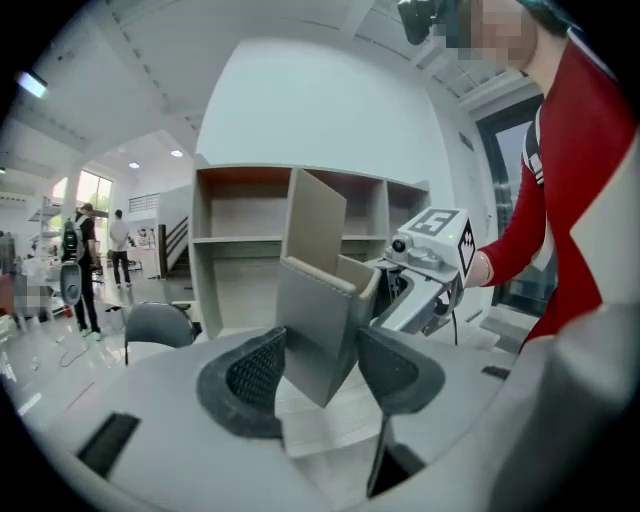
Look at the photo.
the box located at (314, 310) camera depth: 8 centimetres
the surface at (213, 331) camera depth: 39 centimetres
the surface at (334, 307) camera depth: 8 centimetres
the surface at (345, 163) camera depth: 56 centimetres
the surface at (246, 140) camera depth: 45 centimetres
